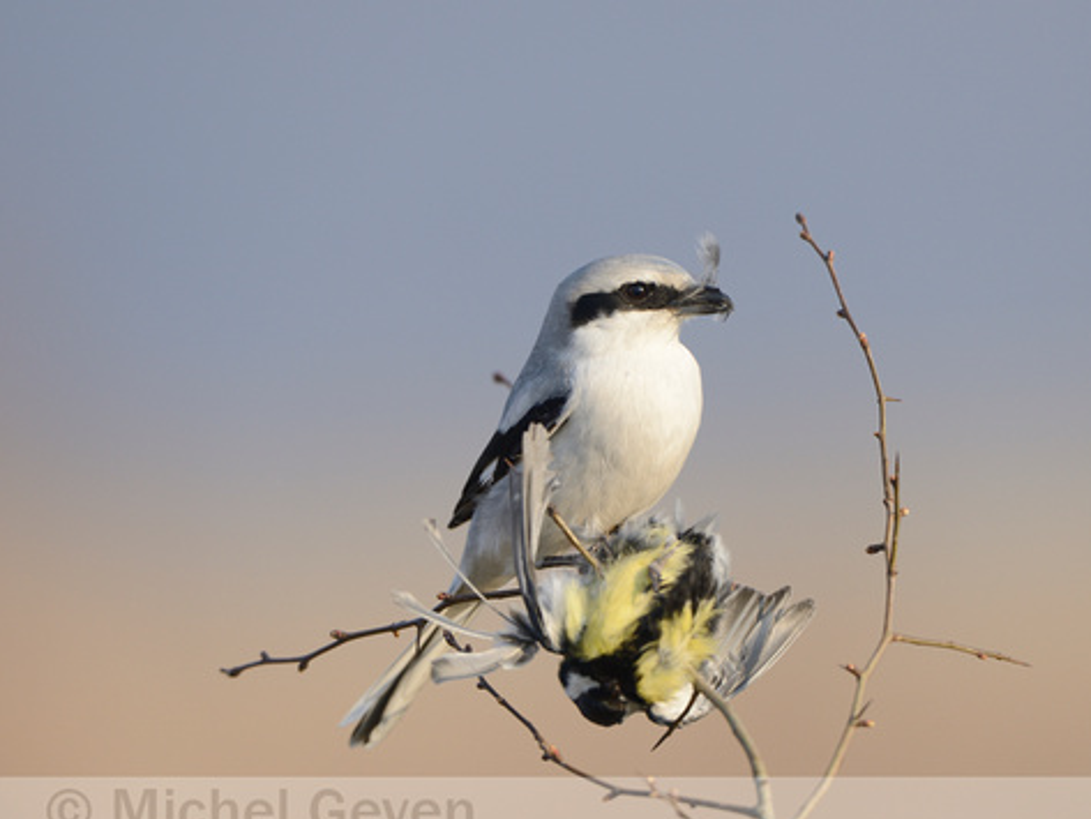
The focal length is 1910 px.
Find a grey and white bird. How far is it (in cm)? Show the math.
Pixel: (589, 423)
Edges: (367, 746), (709, 238)
Apparent span = sqrt((709 - 367)^2 + (746 - 238)^2) = 612 px
Real span: about 22.5 cm
Distance from the camera = focal length * real span / apparent span = 1910 * 22.5 / 612 = 70.2 cm
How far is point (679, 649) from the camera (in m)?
0.490
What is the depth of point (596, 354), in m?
0.713
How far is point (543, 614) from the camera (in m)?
0.485
